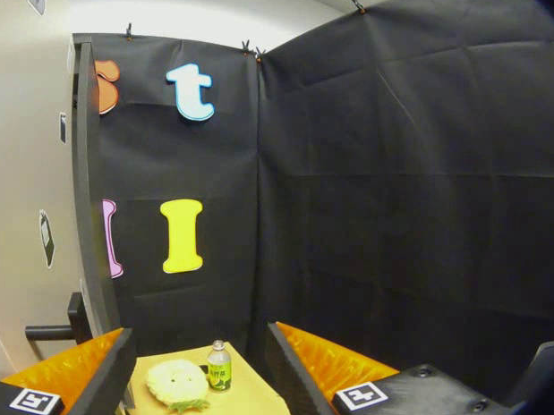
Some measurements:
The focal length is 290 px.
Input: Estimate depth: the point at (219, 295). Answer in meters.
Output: 1.007 meters
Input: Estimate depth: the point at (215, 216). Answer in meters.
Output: 0.967 meters
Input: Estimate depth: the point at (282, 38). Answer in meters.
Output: 1.094 meters
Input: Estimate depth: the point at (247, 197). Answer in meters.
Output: 1.030 meters
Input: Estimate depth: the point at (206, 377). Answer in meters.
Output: 0.655 meters
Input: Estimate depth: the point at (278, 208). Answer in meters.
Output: 1.015 meters
